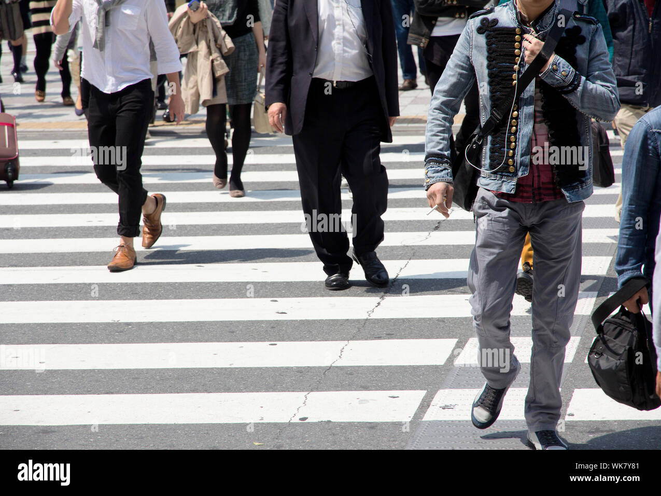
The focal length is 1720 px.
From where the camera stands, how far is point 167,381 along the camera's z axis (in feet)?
29.9

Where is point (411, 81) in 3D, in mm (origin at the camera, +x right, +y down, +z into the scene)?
(1320, -2702, 27861)

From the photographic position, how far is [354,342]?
1002 cm

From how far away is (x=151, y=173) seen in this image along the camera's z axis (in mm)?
19951

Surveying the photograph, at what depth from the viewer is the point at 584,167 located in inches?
277

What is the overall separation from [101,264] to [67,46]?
230 centimetres

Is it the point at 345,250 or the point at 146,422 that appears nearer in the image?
the point at 146,422

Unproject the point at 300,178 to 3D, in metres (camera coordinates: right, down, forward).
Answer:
(-0.21, -0.49, 12.15)

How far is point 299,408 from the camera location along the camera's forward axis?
834 cm

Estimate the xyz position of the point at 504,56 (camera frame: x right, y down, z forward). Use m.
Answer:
(0.71, -0.78, 7.02)

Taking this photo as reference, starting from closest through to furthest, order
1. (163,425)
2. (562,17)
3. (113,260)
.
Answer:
1. (562,17)
2. (163,425)
3. (113,260)

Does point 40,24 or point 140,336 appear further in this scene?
point 40,24

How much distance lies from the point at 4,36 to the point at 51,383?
55.7 ft

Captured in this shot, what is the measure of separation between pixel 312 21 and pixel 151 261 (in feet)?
9.91

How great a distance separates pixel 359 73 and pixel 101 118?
7.27 feet

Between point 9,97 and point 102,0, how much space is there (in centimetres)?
1874

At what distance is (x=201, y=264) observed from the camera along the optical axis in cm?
1337

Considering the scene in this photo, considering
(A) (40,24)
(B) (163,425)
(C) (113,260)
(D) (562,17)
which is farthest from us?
(A) (40,24)

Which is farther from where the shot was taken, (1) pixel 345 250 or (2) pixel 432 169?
(1) pixel 345 250

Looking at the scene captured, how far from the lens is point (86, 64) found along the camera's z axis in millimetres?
12787

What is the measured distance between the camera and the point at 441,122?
7340mm

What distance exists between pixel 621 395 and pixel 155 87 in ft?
25.8
